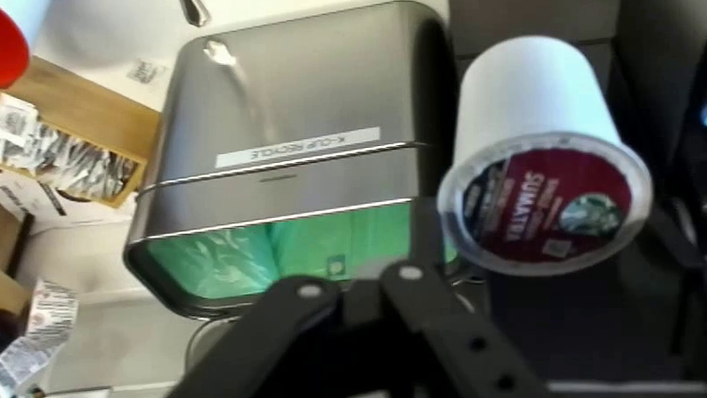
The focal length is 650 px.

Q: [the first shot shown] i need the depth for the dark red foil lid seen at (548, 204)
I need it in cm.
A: ~15.1 centimeters
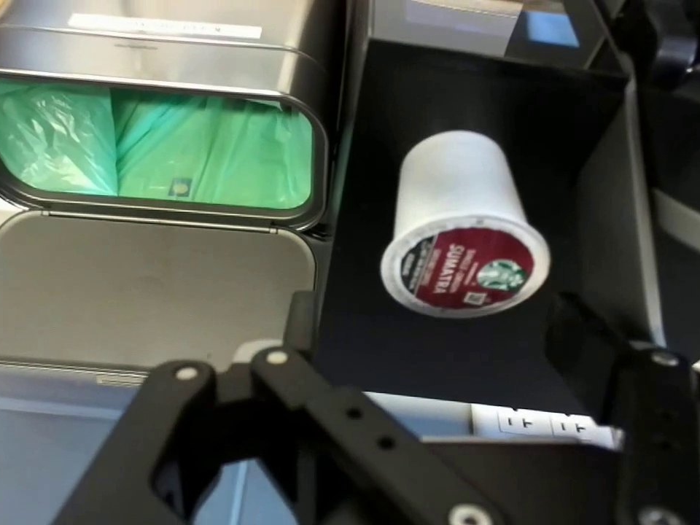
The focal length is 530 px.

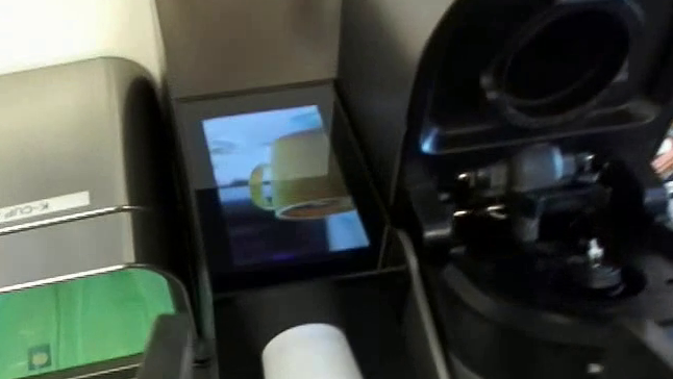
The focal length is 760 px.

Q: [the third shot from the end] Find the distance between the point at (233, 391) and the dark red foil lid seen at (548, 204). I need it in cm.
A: ~8.8 centimeters
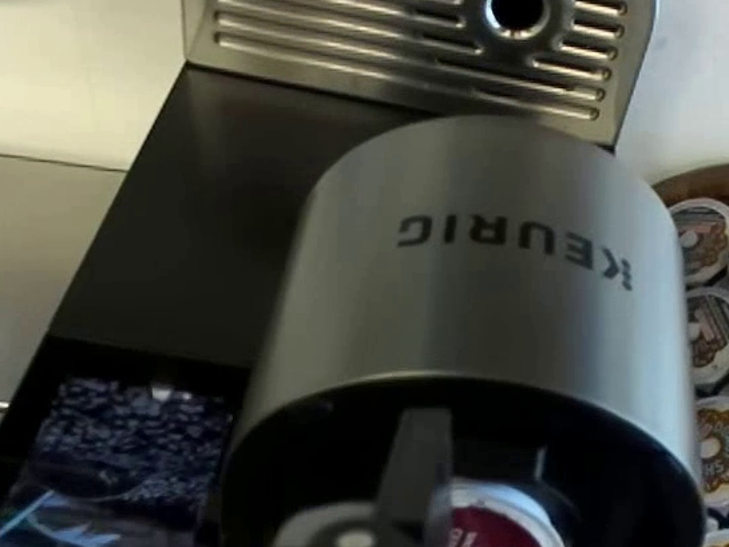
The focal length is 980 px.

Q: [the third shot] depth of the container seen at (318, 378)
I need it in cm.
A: ~29.3 centimeters
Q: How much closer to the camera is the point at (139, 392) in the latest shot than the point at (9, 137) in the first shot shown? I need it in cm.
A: 24.4 centimeters
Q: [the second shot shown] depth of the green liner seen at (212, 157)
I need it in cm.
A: ~41.9 centimeters
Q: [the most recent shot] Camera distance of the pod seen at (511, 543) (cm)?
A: ~22.4 centimeters
